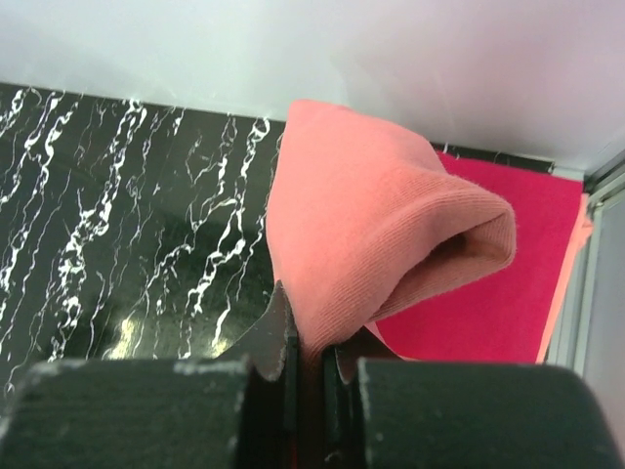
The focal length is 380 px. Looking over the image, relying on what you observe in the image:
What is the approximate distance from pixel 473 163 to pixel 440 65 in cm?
11.0

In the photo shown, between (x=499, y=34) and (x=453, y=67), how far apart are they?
0.173 feet

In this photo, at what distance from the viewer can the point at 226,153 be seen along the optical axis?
538mm

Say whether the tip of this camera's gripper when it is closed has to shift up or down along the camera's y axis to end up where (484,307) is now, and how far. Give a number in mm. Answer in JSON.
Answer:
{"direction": "down", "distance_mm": 46}

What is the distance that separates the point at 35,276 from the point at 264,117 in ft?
1.330

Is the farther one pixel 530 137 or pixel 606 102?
pixel 530 137

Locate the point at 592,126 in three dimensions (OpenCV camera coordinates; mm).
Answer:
(266, -108, 365)

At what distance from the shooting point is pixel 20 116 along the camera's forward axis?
2.085 ft

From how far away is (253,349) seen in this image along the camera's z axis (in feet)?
0.271

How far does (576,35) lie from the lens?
27.2cm

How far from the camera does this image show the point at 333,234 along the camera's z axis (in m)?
0.119

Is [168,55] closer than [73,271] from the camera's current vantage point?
Yes

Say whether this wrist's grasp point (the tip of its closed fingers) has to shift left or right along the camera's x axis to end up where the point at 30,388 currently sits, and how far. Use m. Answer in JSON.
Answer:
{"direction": "left", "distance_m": 0.023}

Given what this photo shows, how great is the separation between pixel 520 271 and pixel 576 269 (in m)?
0.140

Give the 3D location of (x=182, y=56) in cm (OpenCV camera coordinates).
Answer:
(-15.5, -21.1, 43.9)

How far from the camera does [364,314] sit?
0.343 feet

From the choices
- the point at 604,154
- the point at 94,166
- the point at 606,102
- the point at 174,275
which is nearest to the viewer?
the point at 606,102

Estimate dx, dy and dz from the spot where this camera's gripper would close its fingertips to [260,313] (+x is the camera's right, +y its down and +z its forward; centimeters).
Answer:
(-6.8, 7.3, 32.5)

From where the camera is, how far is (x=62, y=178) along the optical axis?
587 millimetres

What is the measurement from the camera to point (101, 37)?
0.446m

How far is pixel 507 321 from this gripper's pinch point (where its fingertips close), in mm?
285

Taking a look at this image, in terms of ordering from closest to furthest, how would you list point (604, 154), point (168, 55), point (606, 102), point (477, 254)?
point (477, 254), point (606, 102), point (604, 154), point (168, 55)

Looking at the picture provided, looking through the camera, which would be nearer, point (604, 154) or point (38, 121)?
point (604, 154)

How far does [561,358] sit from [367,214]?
0.417 metres

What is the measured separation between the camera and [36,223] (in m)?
0.575

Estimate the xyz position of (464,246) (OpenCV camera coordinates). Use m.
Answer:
(0.050, 0.003, 0.129)

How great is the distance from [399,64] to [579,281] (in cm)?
32.6
